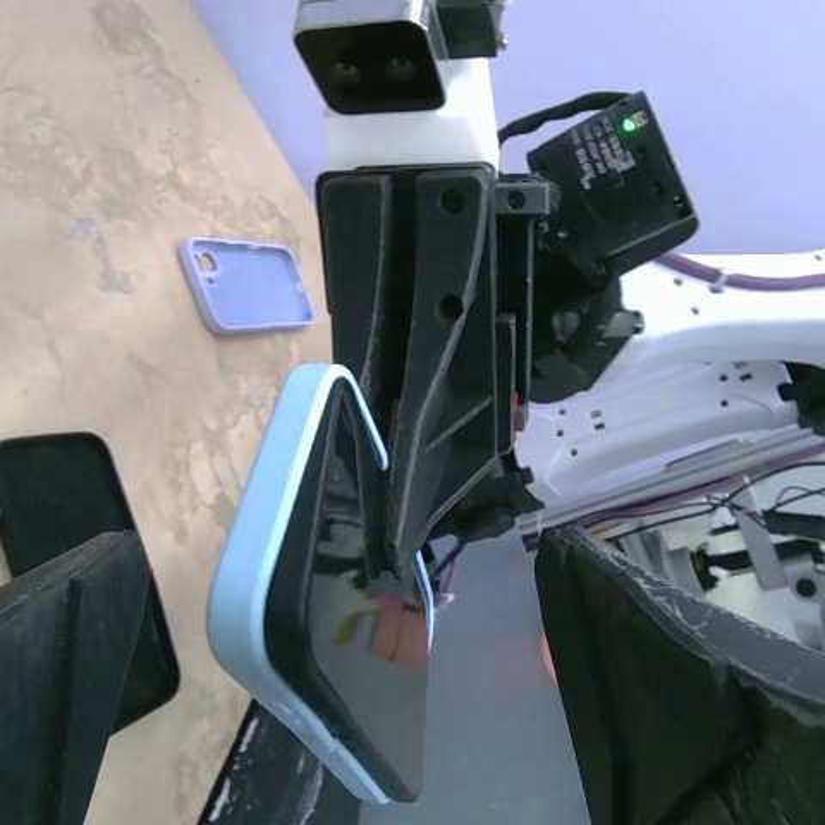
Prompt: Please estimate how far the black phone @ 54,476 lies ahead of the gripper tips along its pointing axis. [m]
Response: 0.154m.

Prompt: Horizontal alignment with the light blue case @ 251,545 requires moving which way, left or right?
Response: Left.

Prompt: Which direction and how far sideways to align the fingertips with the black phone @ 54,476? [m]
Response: Left: 0.162m.

